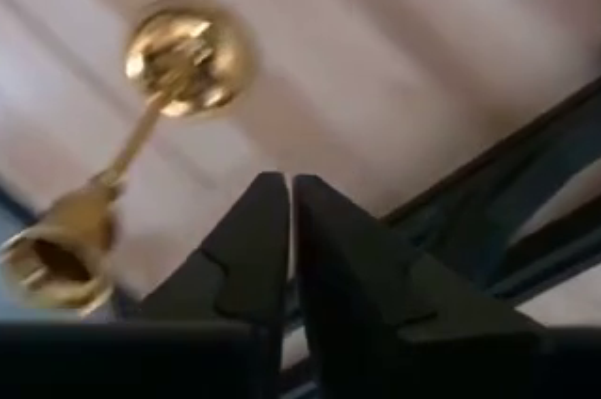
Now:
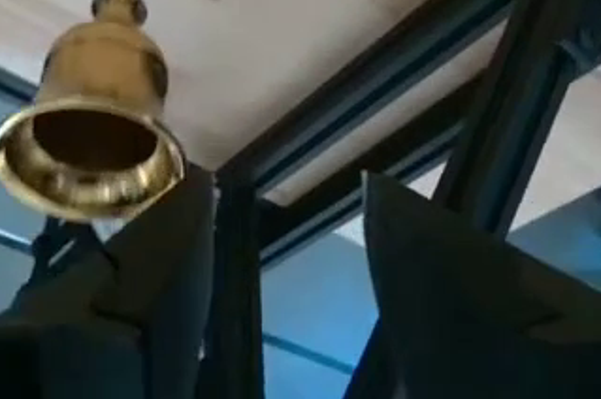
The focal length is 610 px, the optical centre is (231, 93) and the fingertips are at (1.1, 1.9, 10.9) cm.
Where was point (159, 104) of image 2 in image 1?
[100, 255]
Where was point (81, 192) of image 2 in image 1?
[49, 293]
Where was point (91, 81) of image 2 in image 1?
[69, 228]
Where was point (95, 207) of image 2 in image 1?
[53, 300]
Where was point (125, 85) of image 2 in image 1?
[85, 237]
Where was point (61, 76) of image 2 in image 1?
[55, 220]
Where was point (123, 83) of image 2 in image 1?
[84, 235]
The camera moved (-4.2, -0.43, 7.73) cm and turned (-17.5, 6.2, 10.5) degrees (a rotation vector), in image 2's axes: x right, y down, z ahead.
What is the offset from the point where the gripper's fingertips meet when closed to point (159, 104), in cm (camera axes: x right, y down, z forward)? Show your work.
Match in image 1: (100, 255)
Lens distortion: small
With the camera's turn undone = (100, 255) rotated by (17.5, -6.2, -10.5) degrees = (50, 94)
Parallax in x = 50 - 159 = -109 px
Pixels from centre = 50 - 231 = -181 px
Depth = (focal length * move right - pixels from centre * move ahead) / parallax = (610 * (-4.2) - (-181) * 7.73) / (-109) = (-2562 - (-1399.13)) / (-109) = -1162.87 / (-109) = 10.7 cm
Right of the camera = (x - centre x) * depth / focal length = (159 - 231) * 10.7 / 610 = -1.3 cm
Down from the camera = (y - centre y) * depth / focal length = (104 - 93) * 10.7 / 610 = 0.2 cm
From the fingertips = (right, down, depth) - fingertips = (-1.3, 0.2, 10.7) - (1.1, 1.9, 10.9) = (-2.4, -1.7, -0.2) cm
If I closed now, would that point be between the fingertips? maybe
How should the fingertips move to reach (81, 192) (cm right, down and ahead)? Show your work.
Match in image 1: (49, 293)
Lens distortion: small
With the camera's turn undone = (49, 293) rotated by (17.5, -6.2, -10.5) degrees = (10, 139)
Parallax in x = 10 - 81 = -71 px
Pixels from centre = 10 - 231 = -221 px
Depth = (focal length * move right - pixels from centre * move ahead) / parallax = (610 * (-4.2) - (-221) * 7.73) / (-71) = (-2562 - (-1708.33)) / (-71) = -853.67 / (-71) = 12.0 cm
Right of the camera = (x - centre x) * depth / focal length = (81 - 231) * 12.0 / 610 = -3.0 cm
Down from the camera = (y - centre y) * depth / focal length = (192 - 93) * 12.0 / 610 = 1.9 cm
From the fingertips = (right, down, depth) - fingertips = (-3.0, 1.9, 12.0) - (1.1, 1.9, 10.9) = (-4.1, 0.0, 1.1) cm
If I closed now, would that point be between the fingertips? maybe
